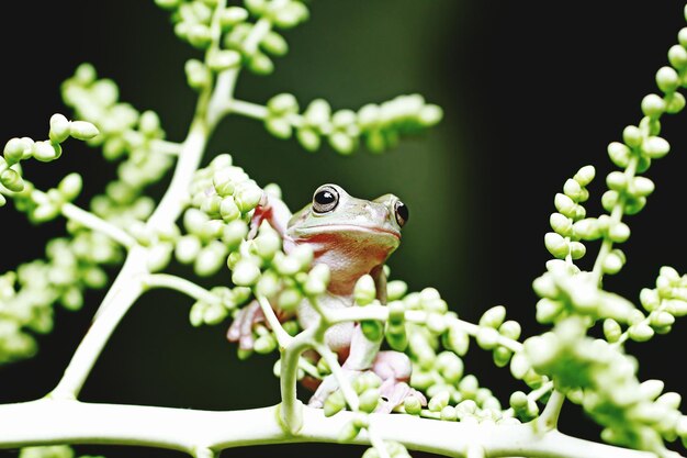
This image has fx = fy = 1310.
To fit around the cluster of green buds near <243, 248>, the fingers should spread two centimetres.
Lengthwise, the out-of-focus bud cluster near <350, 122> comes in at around six centimetres.
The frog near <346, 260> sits forty-two centimetres from the camera.
